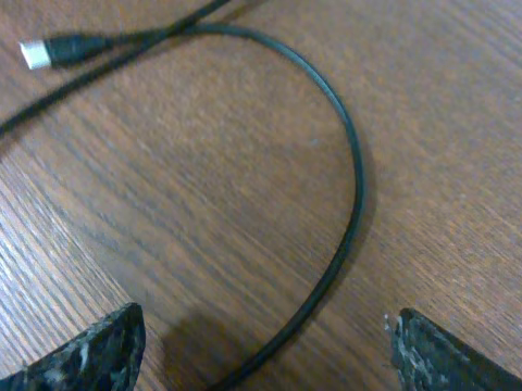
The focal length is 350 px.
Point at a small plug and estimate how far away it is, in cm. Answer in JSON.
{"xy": [62, 50], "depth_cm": 13.3}
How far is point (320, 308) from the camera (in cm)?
11.1
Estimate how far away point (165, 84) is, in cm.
13.6
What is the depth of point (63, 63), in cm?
13.4
